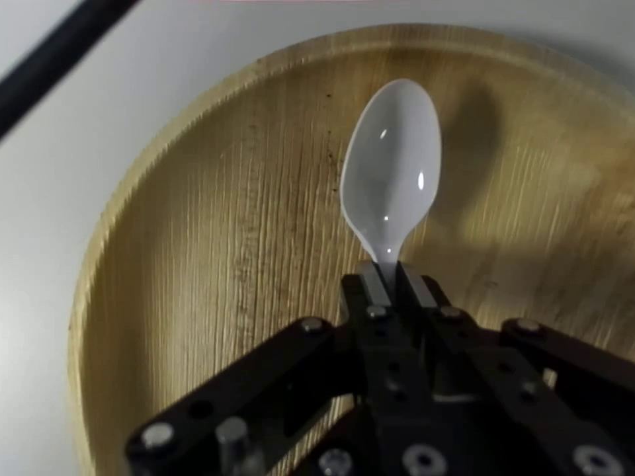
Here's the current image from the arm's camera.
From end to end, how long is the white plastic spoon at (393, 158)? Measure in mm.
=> The physical length of the white plastic spoon at (393, 158) comes to roughly 63 millimeters.
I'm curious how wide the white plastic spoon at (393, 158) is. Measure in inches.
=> The width of the white plastic spoon at (393, 158) is 1.4 inches.
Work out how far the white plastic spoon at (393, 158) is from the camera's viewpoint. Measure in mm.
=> Seen from the camera, the white plastic spoon at (393, 158) lies at a depth of 168 millimeters.
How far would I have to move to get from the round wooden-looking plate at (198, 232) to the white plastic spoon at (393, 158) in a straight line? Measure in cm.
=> The estimated distance from the white plastic spoon at (393, 158) to the round wooden-looking plate at (198, 232) is 8.8 centimeters.
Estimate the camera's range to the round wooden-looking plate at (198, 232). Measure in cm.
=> In this image, the depth of the round wooden-looking plate at (198, 232) is roughly 19.6 centimeters.
